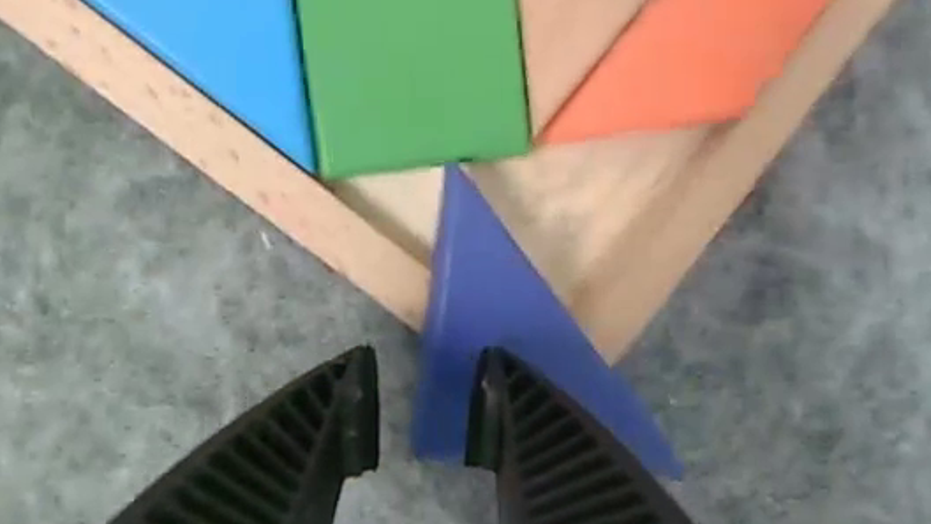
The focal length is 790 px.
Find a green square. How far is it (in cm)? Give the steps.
Pixel: (409, 27)
Endpoints: (306, 67), (518, 41)
Span in pixels = sqrt((518 - 306)^2 + (67 - 41)^2) = 214 px
True span: about 3.5 cm
Depth = focal length * true span / span in pixels = 790 * 3.5 / 214 = 12.9 cm
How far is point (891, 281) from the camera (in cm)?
15.8
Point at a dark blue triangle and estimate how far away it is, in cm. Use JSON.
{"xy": [492, 300], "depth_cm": 13.6}
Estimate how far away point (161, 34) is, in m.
0.125
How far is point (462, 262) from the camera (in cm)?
13.5
